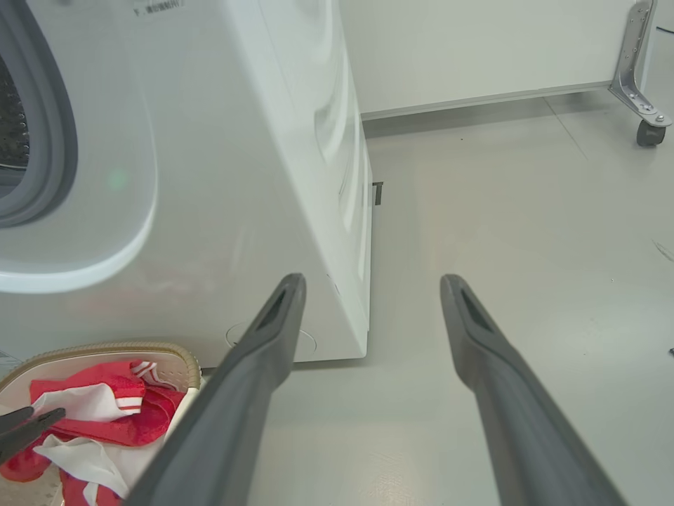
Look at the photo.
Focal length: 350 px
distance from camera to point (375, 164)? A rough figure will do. Around 76 cm.
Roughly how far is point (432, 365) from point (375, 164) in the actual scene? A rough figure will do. Around 48 cm.
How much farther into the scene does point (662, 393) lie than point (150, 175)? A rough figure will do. Around 9 cm.
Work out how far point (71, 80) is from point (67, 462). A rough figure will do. Around 34 cm.
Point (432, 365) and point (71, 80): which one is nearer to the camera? Point (71, 80).
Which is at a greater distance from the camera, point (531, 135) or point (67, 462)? Point (531, 135).
